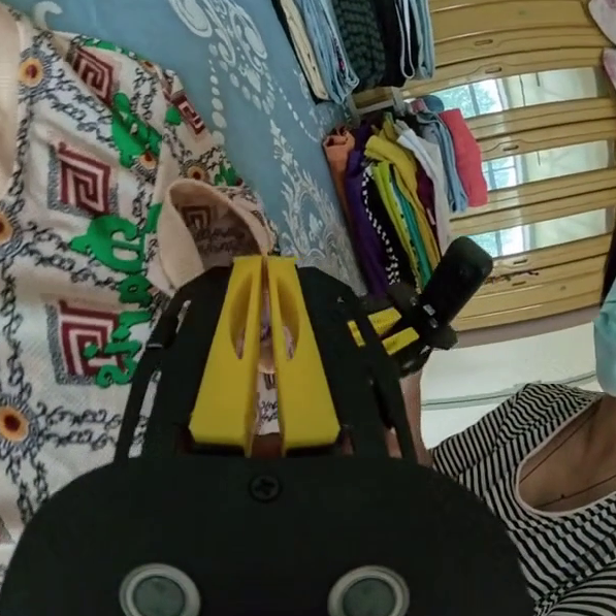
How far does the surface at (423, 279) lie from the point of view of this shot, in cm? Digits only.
62.7

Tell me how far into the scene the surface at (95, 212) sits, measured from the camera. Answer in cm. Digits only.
10.9

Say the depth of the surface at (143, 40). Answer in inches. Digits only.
4.9

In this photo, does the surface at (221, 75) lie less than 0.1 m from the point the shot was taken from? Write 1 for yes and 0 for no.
0

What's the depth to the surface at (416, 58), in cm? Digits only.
40.4

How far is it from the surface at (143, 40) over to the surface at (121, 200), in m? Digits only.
0.135

